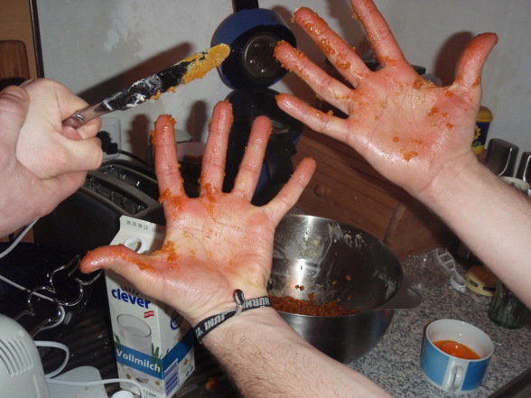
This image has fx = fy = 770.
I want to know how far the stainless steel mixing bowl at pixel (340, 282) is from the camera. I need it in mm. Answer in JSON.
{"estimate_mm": 1014}

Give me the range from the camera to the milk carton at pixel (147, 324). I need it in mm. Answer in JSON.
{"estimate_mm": 812}

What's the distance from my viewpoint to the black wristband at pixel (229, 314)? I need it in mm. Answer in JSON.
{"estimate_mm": 757}

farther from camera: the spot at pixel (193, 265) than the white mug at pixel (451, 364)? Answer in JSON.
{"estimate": false}

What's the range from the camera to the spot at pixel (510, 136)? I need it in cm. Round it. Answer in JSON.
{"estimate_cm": 125}

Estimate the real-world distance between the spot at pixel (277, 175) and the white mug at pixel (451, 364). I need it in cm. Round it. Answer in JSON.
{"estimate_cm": 36}

